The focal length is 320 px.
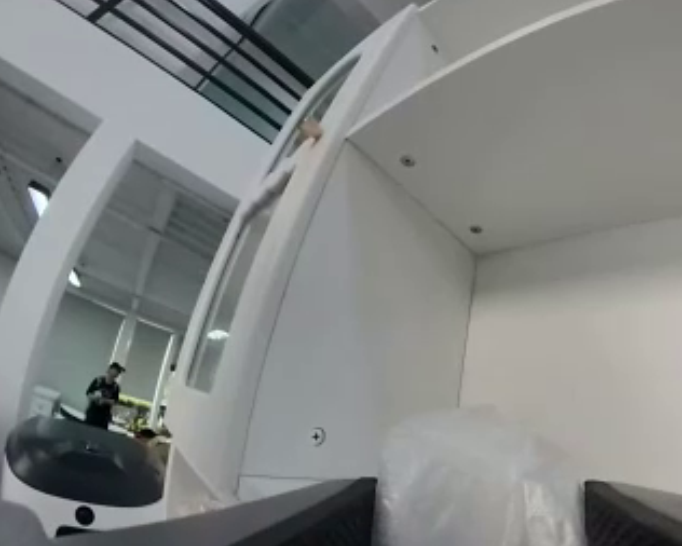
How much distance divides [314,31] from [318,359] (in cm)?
392.7

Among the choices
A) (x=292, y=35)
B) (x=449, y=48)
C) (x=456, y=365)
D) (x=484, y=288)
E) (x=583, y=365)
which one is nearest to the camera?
(x=583, y=365)

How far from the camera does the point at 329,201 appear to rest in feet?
1.015

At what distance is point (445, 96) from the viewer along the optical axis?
9.79 inches

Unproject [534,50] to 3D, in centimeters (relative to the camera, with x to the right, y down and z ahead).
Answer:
(12.0, -16.5, 18.4)

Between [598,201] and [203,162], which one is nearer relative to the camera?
[598,201]

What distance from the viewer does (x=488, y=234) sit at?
1.261 ft

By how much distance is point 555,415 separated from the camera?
0.255 metres

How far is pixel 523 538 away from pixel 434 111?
0.979 ft

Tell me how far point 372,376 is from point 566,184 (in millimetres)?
271

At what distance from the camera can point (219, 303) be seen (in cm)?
44.8

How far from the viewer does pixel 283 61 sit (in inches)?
99.53

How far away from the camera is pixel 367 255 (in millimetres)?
323

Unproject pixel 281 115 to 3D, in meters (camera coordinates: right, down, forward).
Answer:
(-0.505, -1.193, 2.575)

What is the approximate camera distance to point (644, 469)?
16.4cm

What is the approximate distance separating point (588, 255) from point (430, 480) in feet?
1.124

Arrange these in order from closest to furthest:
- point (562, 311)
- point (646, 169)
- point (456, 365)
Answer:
point (646, 169), point (562, 311), point (456, 365)

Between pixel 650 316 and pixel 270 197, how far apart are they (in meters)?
0.463

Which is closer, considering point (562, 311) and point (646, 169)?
point (646, 169)

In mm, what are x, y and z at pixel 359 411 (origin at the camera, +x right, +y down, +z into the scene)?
(11, 121, 281)

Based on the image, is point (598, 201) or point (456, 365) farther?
point (456, 365)

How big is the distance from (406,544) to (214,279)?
46.2cm

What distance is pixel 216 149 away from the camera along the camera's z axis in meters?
1.969
